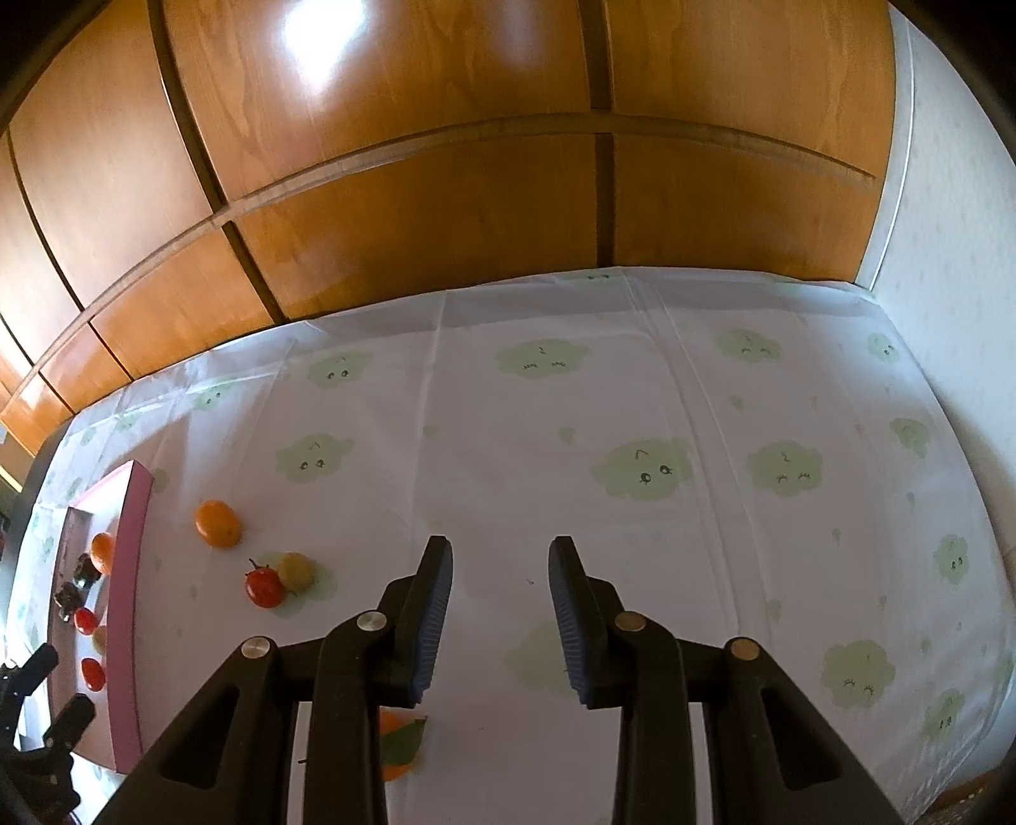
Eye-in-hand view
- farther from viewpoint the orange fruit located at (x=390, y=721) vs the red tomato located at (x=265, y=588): The red tomato.
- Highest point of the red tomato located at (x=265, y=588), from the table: 0.020 meters.
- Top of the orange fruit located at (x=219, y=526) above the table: 0.028 meters.
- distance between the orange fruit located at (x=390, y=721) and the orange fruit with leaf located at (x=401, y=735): 0.009 meters.
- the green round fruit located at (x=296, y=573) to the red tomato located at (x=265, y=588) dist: 0.024 meters.
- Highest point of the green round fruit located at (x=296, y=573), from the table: 0.017 meters.
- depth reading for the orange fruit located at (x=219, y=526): 0.214 meters.
